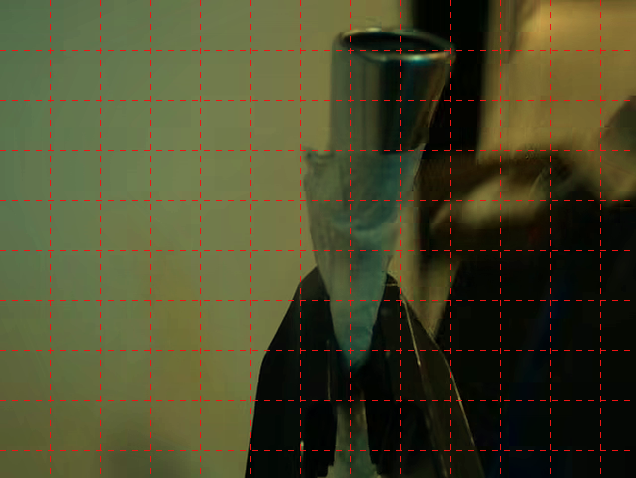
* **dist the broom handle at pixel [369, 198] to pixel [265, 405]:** 0.038 metres
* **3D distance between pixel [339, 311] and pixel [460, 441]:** 0.028 metres
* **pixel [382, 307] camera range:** 0.076 metres
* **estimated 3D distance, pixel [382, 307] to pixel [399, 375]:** 0.013 metres
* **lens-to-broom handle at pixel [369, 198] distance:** 0.062 metres
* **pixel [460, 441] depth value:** 0.065 metres
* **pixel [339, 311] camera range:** 0.071 metres
